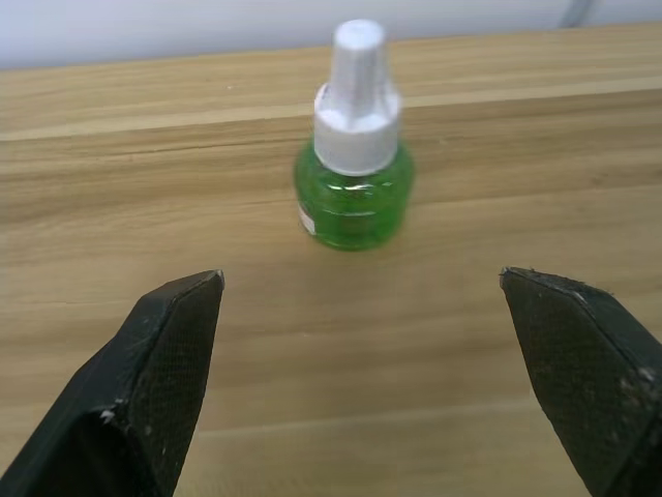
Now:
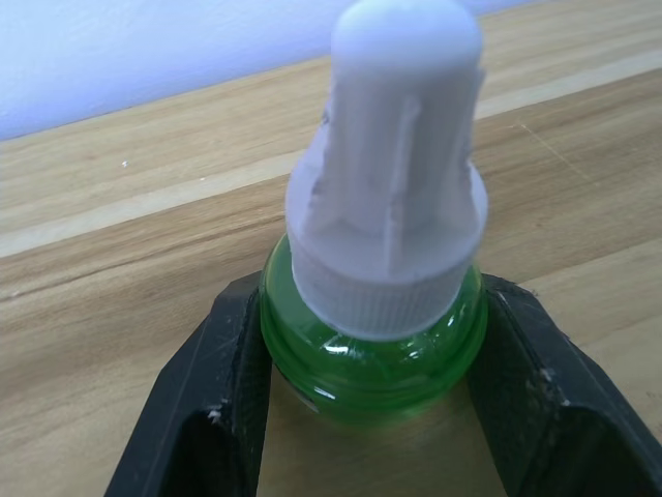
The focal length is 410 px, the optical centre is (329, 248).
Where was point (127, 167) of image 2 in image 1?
[231, 90]
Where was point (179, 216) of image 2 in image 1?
[261, 126]
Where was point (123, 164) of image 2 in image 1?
[228, 87]
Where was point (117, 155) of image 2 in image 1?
[224, 83]
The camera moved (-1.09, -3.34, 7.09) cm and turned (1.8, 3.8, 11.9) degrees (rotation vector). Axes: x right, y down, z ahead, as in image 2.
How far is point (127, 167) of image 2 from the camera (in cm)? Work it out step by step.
In image 1: (231, 90)
Lens distortion: small
Corrected for the turn = (231, 90) rotated by (-1.8, -3.8, -11.9) degrees = (173, 128)
Shift in x = 173 - 127 = 46 px
Pixels from centre = 173 - 329 = -156 px
Depth = (focal length × move right - pixels from centre × move ahead) / shift = (410 × (-1.09) - (-156) × 7.09) / 46 = (-446.9 - (-1106.04)) / 46 = 659.14 / 46 = 14.3 cm
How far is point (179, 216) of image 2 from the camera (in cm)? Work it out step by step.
In image 1: (261, 126)
Lens distortion: small
Corrected for the turn = (261, 126) rotated by (-1.8, -3.8, -11.9) degrees = (211, 158)
Shift in y = 158 - 216 = -58 px
Pixels from centre = 158 - 248 = -90 px
Depth = (focal length × move down - pixels from centre × move ahead) / shift = (410 × (-3.34) - (-90) × 7.09) / (-58) = (-1369.4 - (-638.1)) / (-58) = -731.3 / (-58) = 12.6 cm
